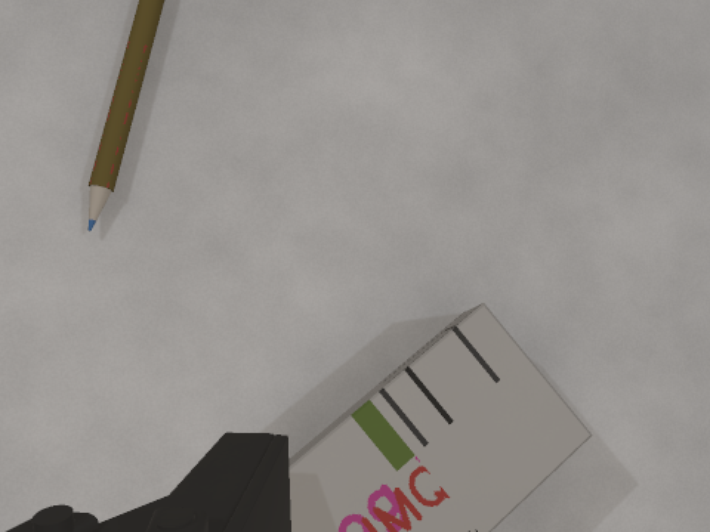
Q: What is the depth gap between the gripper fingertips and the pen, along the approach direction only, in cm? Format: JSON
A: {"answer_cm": 13.1}
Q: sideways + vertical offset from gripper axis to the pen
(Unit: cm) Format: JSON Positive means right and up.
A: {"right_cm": -11.6, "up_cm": 6.2}
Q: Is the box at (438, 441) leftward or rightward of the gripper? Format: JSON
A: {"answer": "left"}
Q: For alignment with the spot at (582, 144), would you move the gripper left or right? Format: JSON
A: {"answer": "right"}
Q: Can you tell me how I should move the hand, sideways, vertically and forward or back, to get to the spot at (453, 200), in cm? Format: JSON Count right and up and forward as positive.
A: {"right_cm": -1.0, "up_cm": 2.9, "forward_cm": 14.7}
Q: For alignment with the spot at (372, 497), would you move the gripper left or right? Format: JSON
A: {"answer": "left"}
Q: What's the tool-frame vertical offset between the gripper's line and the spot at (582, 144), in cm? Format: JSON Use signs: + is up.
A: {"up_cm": 4.7}
